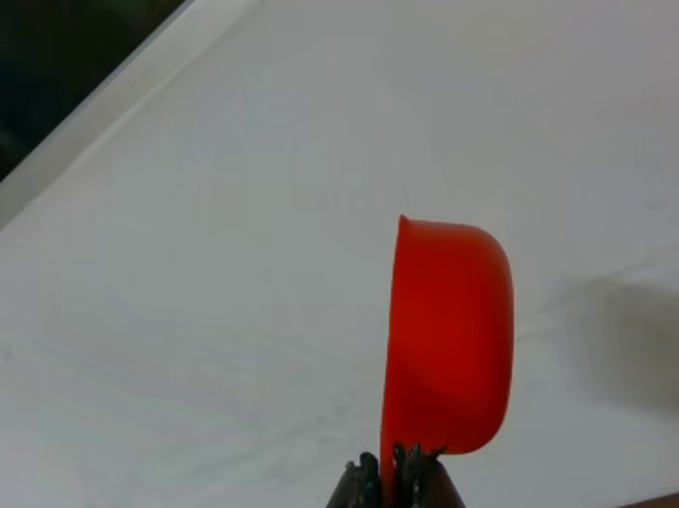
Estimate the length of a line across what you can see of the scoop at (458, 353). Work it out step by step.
Actual size ≈ 2.3 cm
Edges: (389, 348), (511, 357)
Apparent size = √((511 − 389)² + (357 − 348)²) = 122 px
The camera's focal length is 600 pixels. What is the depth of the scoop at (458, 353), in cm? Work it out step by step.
Depth = focal length × actual size ÷ apparent size = 600 × 2.3 ÷ 122 = 11.3 cm
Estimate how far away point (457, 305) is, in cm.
10.8
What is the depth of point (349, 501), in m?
0.085
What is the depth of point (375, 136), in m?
0.283
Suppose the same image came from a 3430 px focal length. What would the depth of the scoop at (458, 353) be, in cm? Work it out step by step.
Depth = focal length × actual size ÷ apparent size = 3430 × 2.3 ÷ 122 = 64.7 cm
